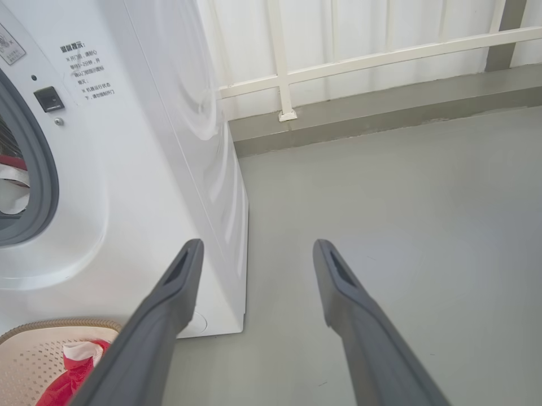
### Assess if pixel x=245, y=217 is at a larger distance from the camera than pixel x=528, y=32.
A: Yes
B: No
B

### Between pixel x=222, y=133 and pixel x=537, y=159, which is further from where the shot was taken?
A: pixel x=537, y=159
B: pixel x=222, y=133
A

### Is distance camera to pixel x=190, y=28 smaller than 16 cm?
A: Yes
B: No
B

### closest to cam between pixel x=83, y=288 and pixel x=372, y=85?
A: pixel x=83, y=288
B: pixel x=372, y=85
A

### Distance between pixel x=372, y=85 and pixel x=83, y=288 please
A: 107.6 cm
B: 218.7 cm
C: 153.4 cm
A

